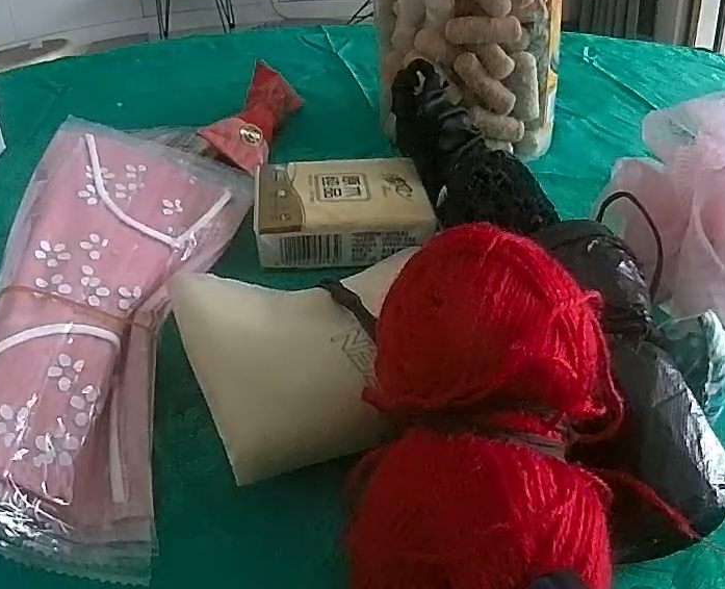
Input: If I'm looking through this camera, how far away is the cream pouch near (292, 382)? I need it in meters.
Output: About 0.182 meters
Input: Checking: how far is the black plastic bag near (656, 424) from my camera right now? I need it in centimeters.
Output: About 15.9 centimeters
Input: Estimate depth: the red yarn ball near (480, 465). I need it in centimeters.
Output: About 12.7 centimeters
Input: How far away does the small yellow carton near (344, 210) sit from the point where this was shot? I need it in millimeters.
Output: About 271 millimeters
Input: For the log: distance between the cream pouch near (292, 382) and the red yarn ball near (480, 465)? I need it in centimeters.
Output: About 7.1 centimeters
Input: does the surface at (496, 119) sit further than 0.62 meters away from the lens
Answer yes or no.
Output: No
